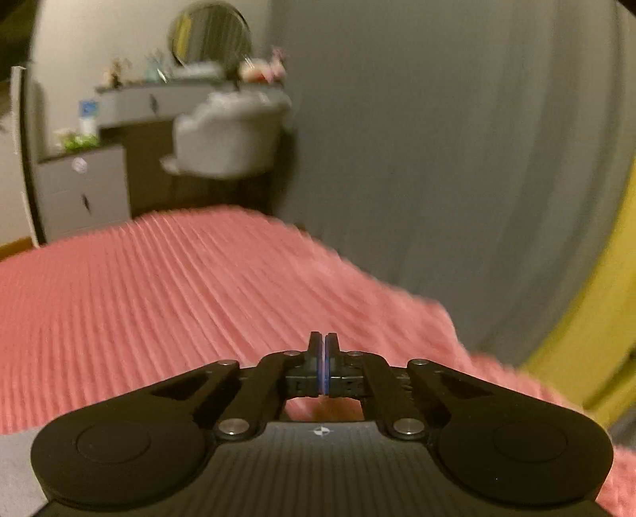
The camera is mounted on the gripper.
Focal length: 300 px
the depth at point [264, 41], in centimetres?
~138.6 centimetres
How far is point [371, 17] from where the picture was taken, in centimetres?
~83.1 centimetres
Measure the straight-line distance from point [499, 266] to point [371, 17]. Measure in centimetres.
~102.2 centimetres
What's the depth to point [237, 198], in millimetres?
~1544 millimetres
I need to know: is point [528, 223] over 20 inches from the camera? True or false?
true
